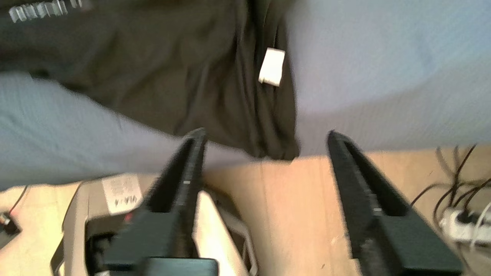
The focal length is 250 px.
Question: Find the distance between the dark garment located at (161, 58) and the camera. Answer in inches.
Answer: About 10.5 in

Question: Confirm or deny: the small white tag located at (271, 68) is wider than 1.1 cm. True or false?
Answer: True

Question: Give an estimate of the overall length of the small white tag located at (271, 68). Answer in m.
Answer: About 0.037 m

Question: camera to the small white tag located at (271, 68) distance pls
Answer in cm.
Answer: About 26.6 cm

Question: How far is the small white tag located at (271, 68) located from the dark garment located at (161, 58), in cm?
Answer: About 12.1 cm

